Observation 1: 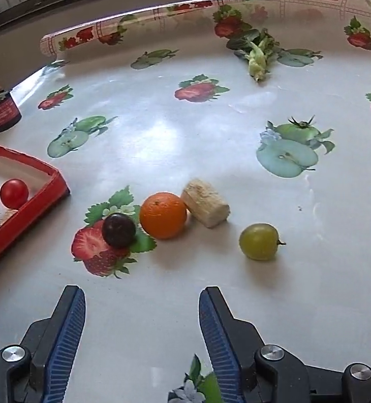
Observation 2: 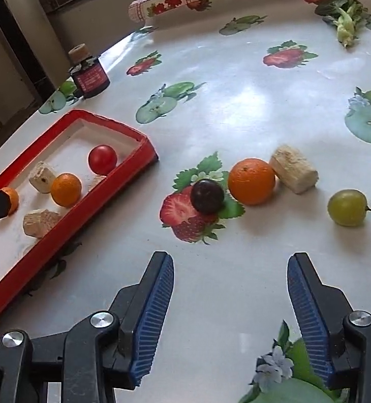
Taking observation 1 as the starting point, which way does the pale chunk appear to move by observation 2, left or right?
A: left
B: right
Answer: B
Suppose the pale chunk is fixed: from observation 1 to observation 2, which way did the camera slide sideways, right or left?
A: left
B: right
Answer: A
